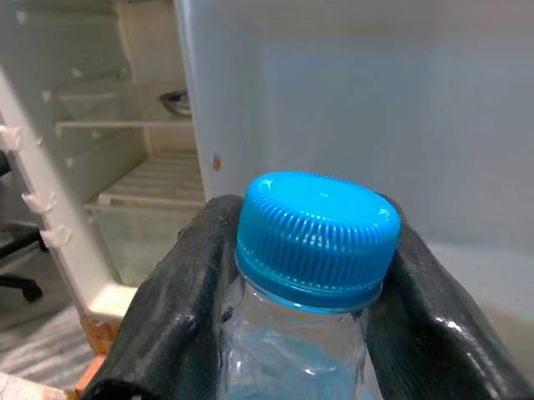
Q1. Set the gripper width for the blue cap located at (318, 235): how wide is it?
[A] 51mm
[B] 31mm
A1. [B] 31mm

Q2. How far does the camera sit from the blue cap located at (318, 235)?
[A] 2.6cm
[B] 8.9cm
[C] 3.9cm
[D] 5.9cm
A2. [D] 5.9cm

